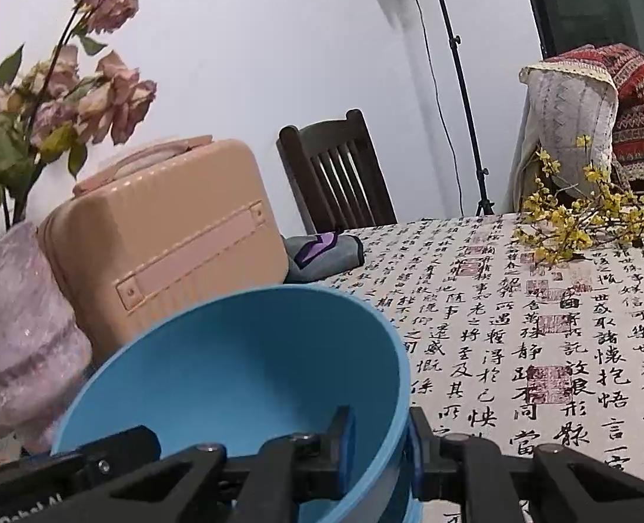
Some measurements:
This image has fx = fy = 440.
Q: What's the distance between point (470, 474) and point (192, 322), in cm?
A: 16.3
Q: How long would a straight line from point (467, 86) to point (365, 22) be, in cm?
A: 53.4
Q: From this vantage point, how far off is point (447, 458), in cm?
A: 9.3
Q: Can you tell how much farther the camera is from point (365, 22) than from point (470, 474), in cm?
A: 143.5
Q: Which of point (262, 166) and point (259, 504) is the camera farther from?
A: point (262, 166)
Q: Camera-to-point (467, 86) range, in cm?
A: 171.9
